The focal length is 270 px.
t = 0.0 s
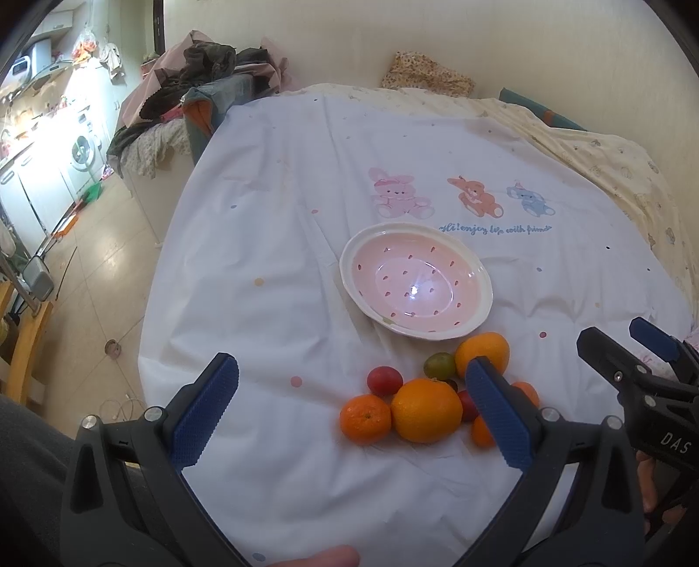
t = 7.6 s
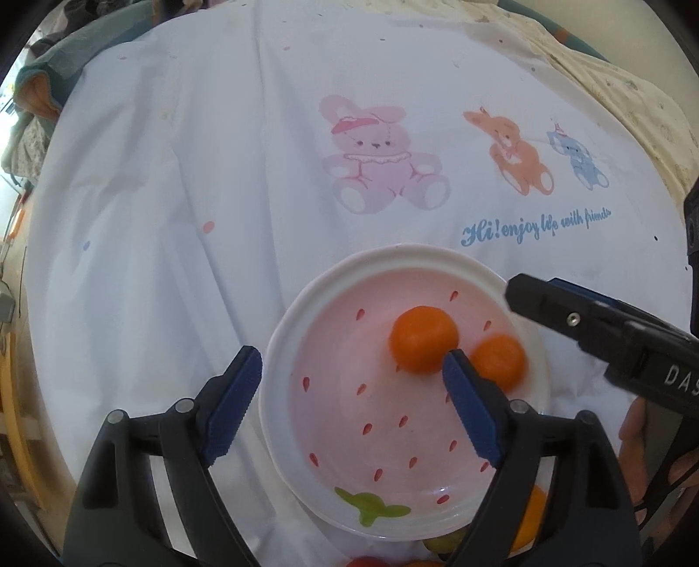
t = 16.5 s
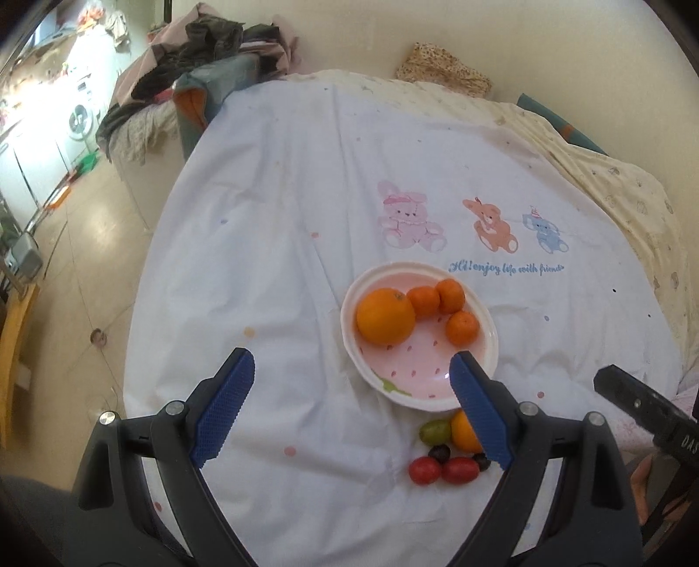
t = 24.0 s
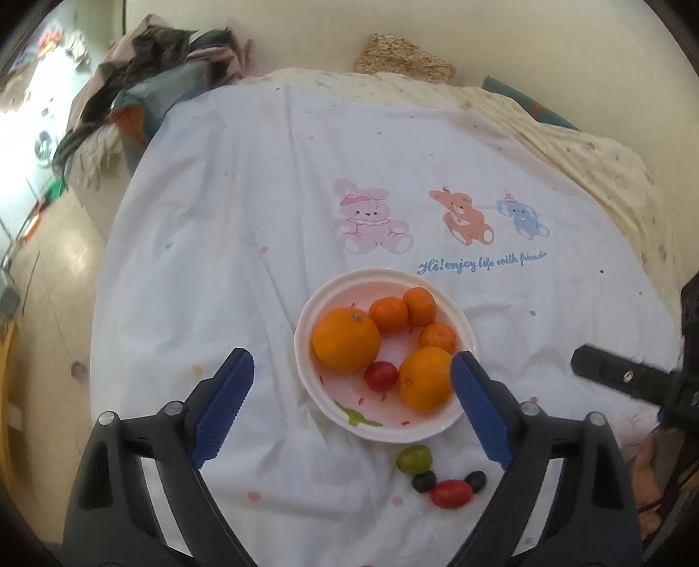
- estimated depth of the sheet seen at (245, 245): 32 cm.
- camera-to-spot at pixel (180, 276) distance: 27 cm.
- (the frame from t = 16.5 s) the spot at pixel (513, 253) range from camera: 42 cm.
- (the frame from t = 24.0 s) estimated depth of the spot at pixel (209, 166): 37 cm.
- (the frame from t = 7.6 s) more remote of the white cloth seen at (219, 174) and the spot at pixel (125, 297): The white cloth seen at (219, 174).
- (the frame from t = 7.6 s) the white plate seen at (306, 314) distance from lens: 16 cm.
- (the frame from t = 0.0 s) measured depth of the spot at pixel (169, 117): 54 cm.
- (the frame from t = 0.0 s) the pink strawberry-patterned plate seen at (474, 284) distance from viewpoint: 34 cm.
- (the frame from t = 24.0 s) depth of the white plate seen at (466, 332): 29 cm.
